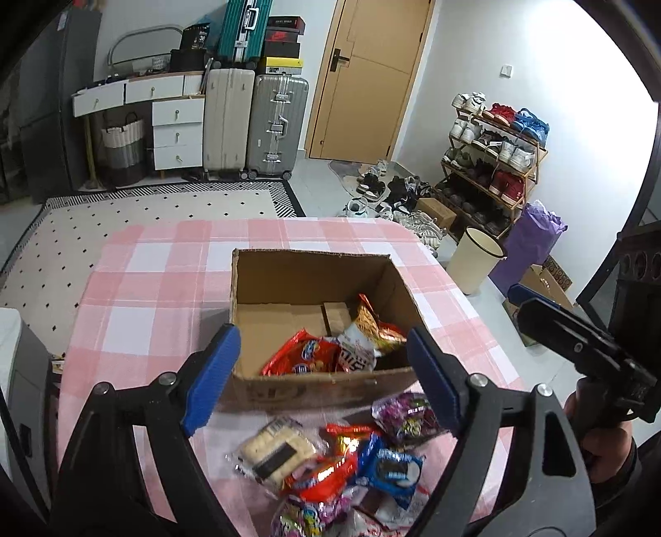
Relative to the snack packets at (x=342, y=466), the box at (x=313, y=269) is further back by 7.4 in.
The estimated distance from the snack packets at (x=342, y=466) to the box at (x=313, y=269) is 10.6 in.
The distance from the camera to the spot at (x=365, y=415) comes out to 11.8 in.
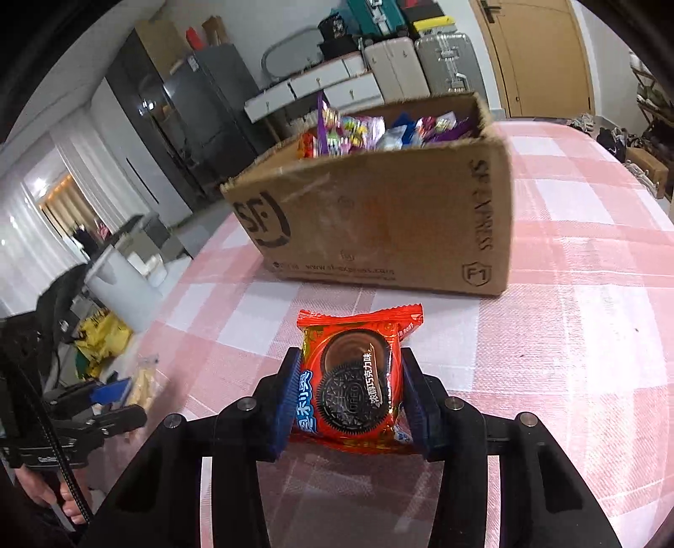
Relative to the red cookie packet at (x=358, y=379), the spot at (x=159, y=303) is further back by 21.1 in.
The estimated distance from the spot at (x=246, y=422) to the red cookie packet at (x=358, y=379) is 1.9 in.
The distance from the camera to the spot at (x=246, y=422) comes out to 2.7 in.
